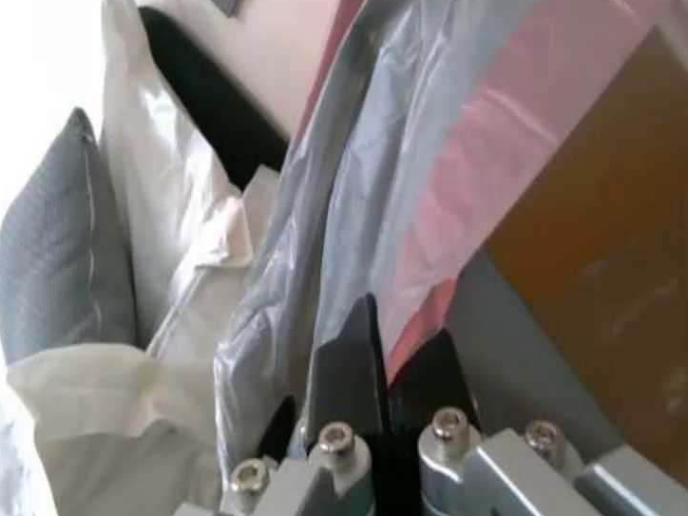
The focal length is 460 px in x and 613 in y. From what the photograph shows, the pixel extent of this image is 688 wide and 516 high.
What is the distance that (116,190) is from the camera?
0.748m

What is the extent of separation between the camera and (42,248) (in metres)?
0.684

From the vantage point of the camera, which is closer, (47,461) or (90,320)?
(47,461)

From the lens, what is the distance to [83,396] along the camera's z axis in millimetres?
440

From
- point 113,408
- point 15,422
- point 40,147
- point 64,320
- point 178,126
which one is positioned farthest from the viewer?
point 40,147

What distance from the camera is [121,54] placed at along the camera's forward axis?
2.485ft

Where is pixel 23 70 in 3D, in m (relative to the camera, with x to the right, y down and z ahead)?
(-0.696, -0.305, 1.000)

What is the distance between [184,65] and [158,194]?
185 mm

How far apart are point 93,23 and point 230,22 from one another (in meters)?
0.244

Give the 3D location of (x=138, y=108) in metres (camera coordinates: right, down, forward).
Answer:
(-0.340, -0.186, 0.765)

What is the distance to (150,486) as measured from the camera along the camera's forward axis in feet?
1.567

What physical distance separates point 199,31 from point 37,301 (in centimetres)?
41.8

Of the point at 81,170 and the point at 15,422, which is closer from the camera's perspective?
the point at 15,422

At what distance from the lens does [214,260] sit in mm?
674

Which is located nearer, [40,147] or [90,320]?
[90,320]

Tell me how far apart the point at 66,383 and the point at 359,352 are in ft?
1.383

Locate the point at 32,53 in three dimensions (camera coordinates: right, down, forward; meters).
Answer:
(-0.650, -0.321, 0.963)

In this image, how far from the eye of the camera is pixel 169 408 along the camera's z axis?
1.607 feet

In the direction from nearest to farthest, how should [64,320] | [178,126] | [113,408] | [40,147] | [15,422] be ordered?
[15,422], [113,408], [64,320], [178,126], [40,147]

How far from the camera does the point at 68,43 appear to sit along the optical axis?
36.04 inches

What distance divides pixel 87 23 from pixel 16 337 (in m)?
0.462

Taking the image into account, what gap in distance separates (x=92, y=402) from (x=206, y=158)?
0.388 meters

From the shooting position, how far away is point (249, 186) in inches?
30.90
